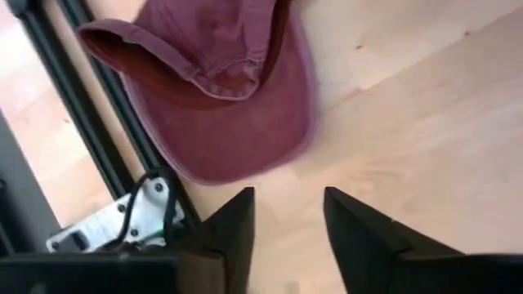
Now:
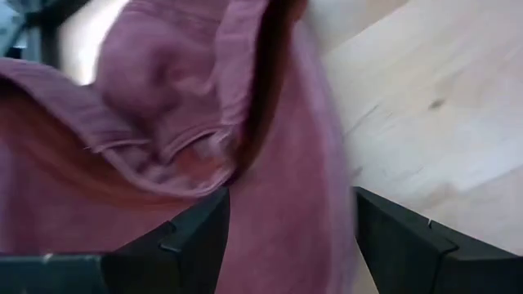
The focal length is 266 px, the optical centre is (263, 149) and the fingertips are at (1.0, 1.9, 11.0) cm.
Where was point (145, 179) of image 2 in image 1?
[212, 93]
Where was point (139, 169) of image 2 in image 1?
[207, 88]
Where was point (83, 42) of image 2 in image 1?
out of view
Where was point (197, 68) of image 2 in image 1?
[227, 21]
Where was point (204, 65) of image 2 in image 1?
[232, 18]
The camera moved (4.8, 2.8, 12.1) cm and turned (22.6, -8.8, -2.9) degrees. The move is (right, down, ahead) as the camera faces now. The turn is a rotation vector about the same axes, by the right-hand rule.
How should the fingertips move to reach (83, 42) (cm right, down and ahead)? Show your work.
In image 1: out of view, so can't triangulate
Depth ≈ 25.4 cm
Right of the camera ≈ -17.5 cm
Down from the camera ≈ -10.4 cm
From the fingertips = (right, down, depth) - fingertips = (-17.5, -10.4, 25.4) - (1.0, 1.9, 11.0) = (-18.5, -12.3, 14.4) cm
Between the fingers? no
